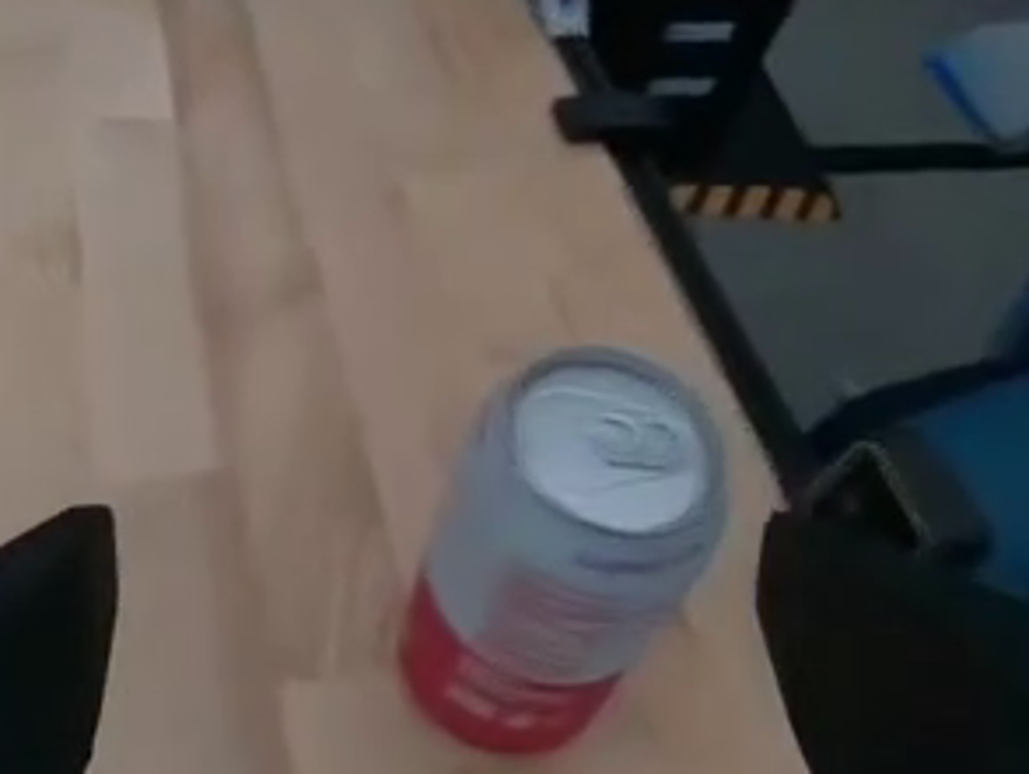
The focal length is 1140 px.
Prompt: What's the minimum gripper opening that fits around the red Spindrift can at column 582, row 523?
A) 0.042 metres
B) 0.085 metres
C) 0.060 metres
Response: C) 0.060 metres

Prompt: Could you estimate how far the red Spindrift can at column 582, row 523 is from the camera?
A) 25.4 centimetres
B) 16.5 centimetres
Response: A) 25.4 centimetres

